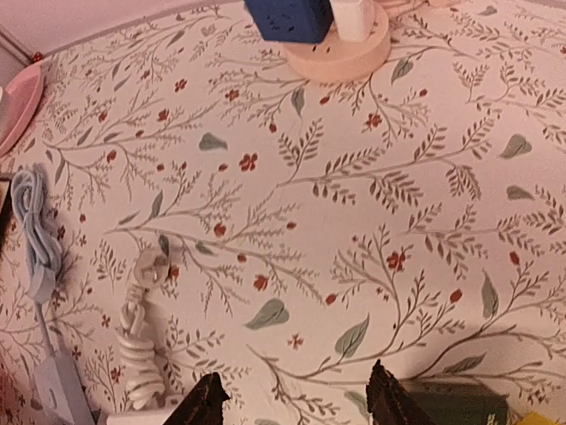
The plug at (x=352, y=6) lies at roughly 222 millimeters from the camera.
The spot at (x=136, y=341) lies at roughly 229 millimeters from the camera.
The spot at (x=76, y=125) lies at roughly 388 millimeters from the camera.
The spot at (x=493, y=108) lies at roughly 232 millimeters from the camera.
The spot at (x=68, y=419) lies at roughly 220 millimeters from the camera.
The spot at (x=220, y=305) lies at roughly 246 millimeters from the camera.
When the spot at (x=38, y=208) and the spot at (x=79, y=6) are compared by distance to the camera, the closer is the spot at (x=38, y=208).
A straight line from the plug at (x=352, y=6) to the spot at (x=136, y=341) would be 301 millimeters long.
